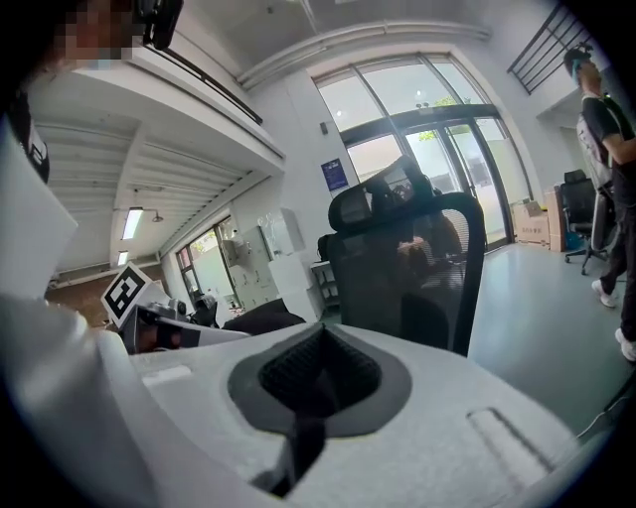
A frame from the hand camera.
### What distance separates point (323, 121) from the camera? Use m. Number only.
2.050

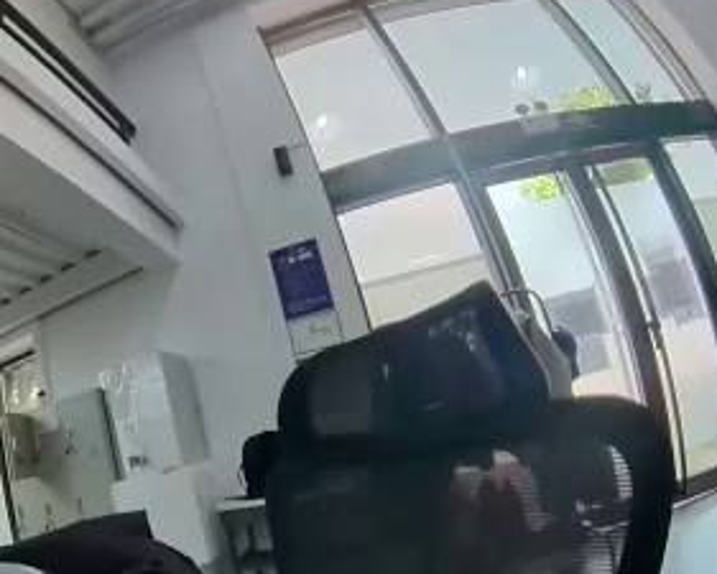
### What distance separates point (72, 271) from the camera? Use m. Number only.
2.366

